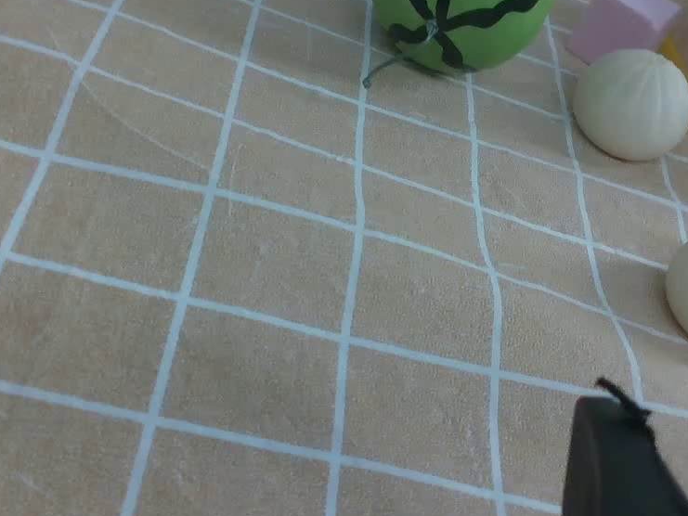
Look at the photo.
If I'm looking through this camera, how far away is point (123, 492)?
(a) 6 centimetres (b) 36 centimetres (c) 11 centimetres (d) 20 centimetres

(d)

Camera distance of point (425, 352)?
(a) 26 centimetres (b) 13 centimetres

(a)

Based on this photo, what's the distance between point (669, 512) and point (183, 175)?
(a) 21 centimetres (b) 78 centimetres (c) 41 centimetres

(a)

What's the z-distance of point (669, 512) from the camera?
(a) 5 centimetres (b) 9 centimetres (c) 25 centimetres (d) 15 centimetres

(b)

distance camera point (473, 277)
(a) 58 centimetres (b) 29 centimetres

(b)

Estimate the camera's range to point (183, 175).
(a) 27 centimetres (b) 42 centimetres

(a)

